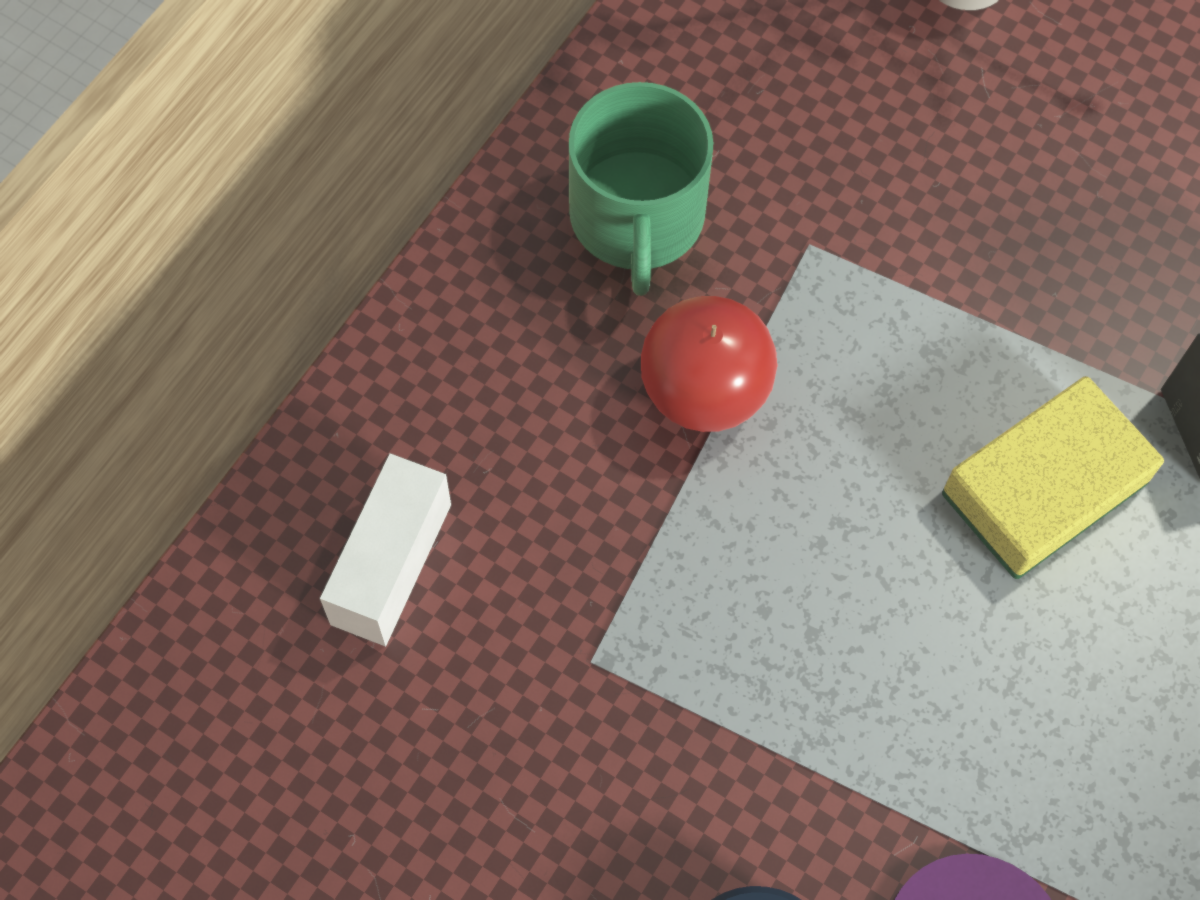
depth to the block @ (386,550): 100.6 centimeters
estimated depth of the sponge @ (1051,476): 103.7 centimeters
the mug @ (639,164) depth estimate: 115.4 centimeters
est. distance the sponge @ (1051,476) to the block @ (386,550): 37.3 centimeters
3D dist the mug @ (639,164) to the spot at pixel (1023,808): 45.1 centimeters
